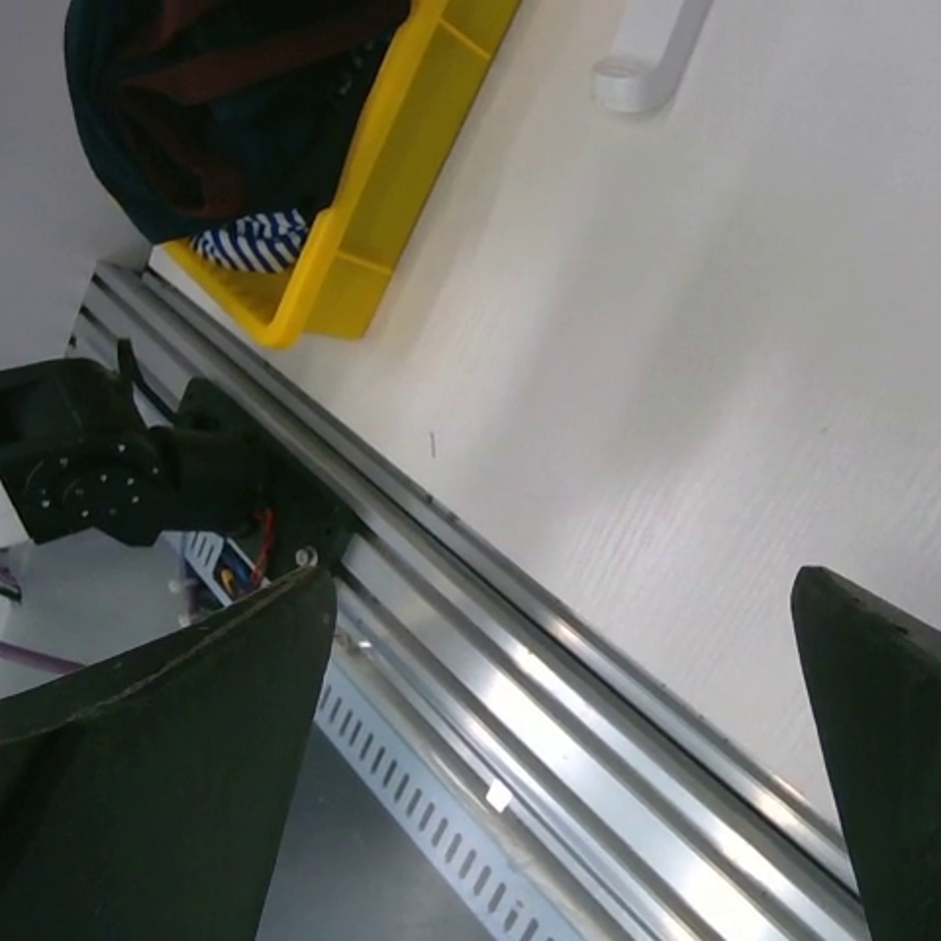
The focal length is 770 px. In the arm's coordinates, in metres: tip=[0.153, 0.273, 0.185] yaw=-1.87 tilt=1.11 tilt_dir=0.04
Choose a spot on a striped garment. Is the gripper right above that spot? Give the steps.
Striped garment: at (261, 244)
Spot straight below the gripper: (826, 581)
Gap right in the image: about -0.302 m
Gap up in the image: about 0.192 m
Image right, in the arm's axes = (cos(yaw), sin(yaw)) = (cos(-1.87), sin(-1.87)) = (-0.295, -0.956)
Image up, in the arm's axes = (-sin(yaw), cos(yaw)) = (0.956, -0.295)
Move = gap right * image right + gap up * image up = -0.302 * (-0.295, -0.956) + 0.192 * (0.956, -0.295) = (0.273, 0.232) m
Goal = tip + move = (0.153, 0.273) + (0.273, 0.232) = (0.426, 0.505) m
Distance to move = sqrt(0.273^2 + 0.232^2) = 0.358 m
Lined up (within 0.02 m)? 0.358 >= 0.02, so no
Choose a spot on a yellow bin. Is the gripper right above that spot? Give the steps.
Yellow bin: at (440, 49)
Spot straight below the gripper: (826, 581)
Gap right in the image: about -0.163 m
Gap up in the image: about 0.258 m
Image right, in the arm's axes = (cos(yaw), sin(yaw)) = (cos(-1.87), sin(-1.87)) = (-0.295, -0.956)
Image up, in the arm's axes = (-sin(yaw), cos(yaw)) = (0.956, -0.295)
Move = gap right * image right + gap up * image up = -0.163 * (-0.295, -0.956) + 0.258 * (0.956, -0.295) = (0.295, 0.080) m
Goal = tip + move = (0.153, 0.273) + (0.295, 0.080) = (0.448, 0.353) m
Distance to move = sqrt(0.295^2 + 0.080^2) = 0.306 m
Lined up (within 0.02 m)? 0.306 >= 0.02, so no
